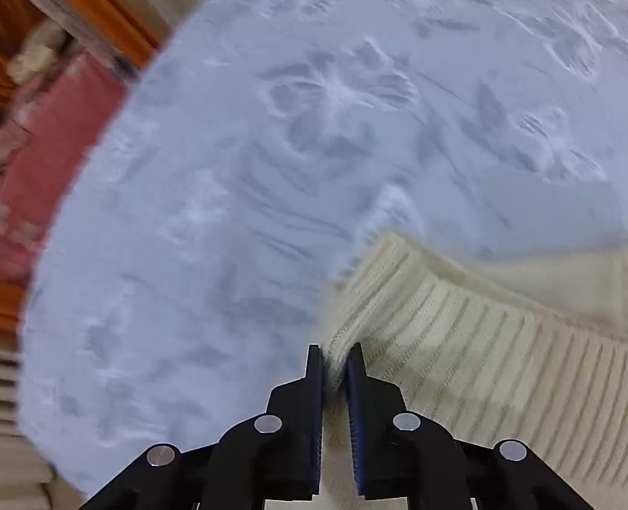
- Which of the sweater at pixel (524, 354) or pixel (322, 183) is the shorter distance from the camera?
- The sweater at pixel (524, 354)
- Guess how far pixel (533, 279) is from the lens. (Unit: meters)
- 0.143 m
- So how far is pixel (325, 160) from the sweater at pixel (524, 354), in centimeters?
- 17.2 cm
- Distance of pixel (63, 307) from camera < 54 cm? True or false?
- True
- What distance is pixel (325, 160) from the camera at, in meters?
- 0.230 m
